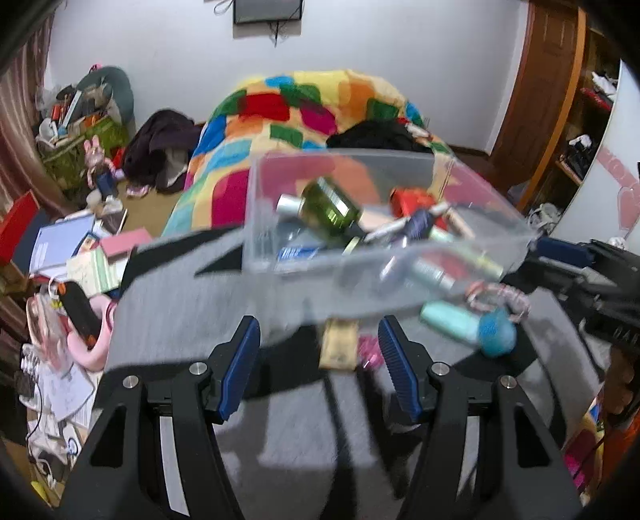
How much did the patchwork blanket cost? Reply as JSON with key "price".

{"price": "can't tell from the photo"}

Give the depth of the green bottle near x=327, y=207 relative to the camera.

23.1 centimetres.

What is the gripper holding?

The gripper isn't holding anything.

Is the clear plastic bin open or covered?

The clear plastic bin is open at the top.

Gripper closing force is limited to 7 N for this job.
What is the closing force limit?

The closing force limit is 7 N.

